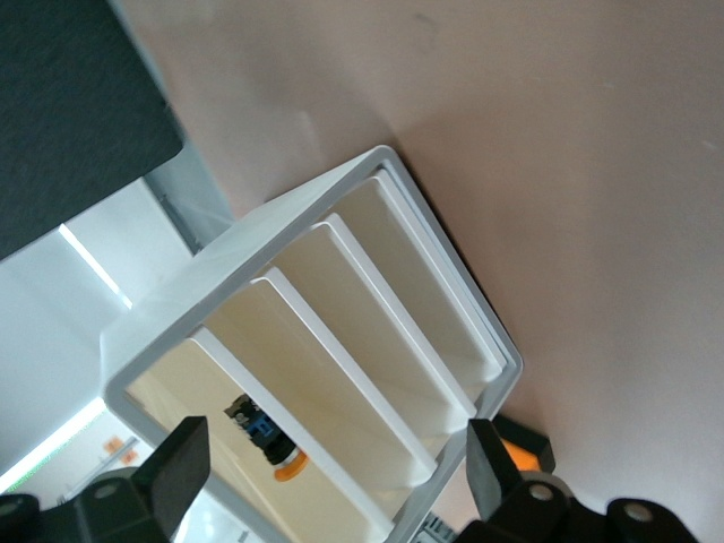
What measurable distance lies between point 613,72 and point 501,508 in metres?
0.23

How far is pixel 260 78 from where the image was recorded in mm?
464

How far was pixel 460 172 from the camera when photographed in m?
0.36

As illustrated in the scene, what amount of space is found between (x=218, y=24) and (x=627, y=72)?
398mm

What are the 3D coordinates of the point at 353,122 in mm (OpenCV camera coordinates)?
(-11, -143, 409)

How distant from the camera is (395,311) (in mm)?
383

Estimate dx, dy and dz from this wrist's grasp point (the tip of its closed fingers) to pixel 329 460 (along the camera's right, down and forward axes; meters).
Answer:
(-0.018, 0.085, 0.184)

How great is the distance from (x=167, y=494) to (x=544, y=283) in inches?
13.06

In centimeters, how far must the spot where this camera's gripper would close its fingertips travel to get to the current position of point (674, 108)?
23.5

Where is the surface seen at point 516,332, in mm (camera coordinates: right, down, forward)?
(154, 57, 447)

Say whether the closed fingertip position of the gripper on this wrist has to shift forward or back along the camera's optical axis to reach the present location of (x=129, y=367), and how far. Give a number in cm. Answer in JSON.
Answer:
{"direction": "forward", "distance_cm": 11.2}

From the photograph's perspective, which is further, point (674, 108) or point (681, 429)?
point (681, 429)

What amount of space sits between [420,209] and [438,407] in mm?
207

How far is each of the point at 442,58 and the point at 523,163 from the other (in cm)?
9.2

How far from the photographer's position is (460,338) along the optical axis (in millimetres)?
472

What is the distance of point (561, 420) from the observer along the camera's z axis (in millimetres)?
493

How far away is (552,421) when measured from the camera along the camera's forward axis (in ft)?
1.67

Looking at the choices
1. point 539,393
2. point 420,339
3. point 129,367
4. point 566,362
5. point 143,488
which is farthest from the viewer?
point 539,393

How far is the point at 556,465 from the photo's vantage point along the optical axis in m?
0.57

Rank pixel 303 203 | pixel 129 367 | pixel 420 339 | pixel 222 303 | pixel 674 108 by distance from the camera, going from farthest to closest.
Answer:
pixel 420 339, pixel 303 203, pixel 222 303, pixel 129 367, pixel 674 108

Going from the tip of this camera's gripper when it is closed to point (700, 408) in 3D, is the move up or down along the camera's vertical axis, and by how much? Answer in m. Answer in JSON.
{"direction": "down", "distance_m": 0.043}

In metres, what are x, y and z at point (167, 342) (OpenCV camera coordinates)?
(-0.130, 0.043, 0.288)

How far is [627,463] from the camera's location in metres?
0.46

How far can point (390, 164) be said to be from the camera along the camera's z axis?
380 mm

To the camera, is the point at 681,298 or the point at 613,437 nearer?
the point at 681,298

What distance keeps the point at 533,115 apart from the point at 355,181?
0.470ft
